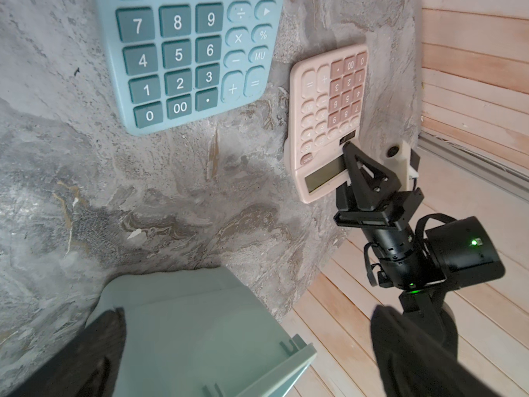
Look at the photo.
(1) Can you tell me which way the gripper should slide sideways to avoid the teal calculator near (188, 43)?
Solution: right
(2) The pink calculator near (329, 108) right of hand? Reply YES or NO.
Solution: YES.
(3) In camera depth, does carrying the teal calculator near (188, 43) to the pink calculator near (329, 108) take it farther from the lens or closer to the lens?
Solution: farther
